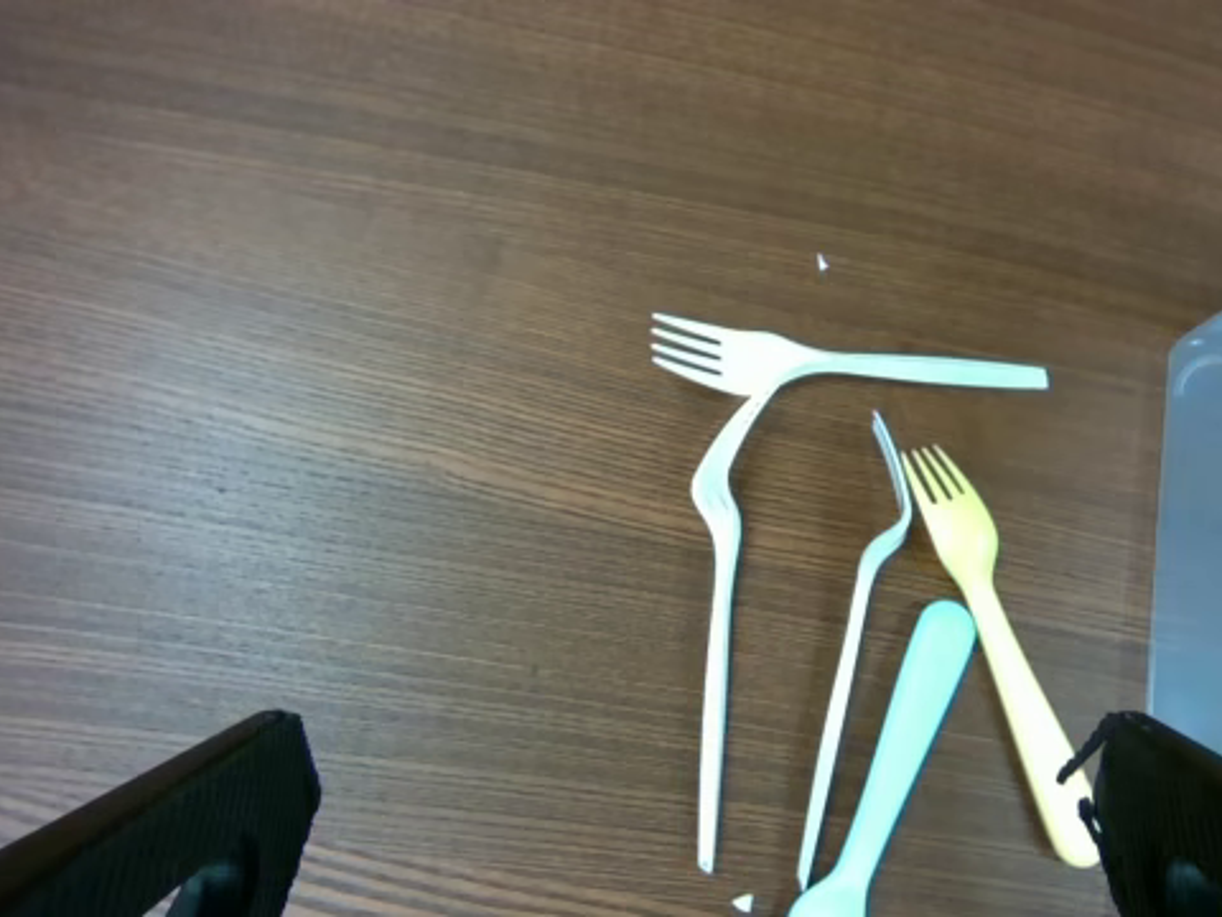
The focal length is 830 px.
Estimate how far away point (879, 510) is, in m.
0.318
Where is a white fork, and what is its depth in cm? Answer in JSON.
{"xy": [739, 360], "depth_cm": 32.5}
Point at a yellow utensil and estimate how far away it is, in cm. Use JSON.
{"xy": [958, 523], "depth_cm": 31.5}
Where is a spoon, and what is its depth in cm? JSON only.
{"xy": [943, 638], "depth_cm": 30.5}
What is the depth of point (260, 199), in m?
0.317
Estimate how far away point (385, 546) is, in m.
0.289
